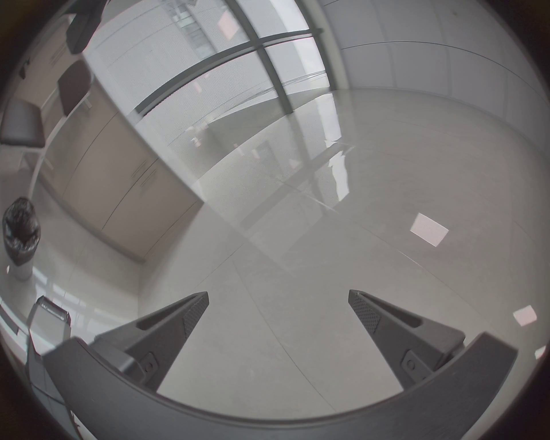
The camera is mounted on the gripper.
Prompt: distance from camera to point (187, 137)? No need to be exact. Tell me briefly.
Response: The depth is 109cm.

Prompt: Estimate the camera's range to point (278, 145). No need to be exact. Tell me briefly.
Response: Somewhere near 100cm.

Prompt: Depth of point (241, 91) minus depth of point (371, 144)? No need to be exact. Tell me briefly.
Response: Roughly 51cm farther from the camera.

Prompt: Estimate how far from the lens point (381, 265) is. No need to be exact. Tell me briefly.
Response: Point (381, 265) sits about 32cm away.

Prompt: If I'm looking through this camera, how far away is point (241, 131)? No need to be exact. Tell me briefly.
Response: I'd estimate 133cm.

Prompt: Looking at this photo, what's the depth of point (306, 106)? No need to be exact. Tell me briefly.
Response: Close to 140cm.

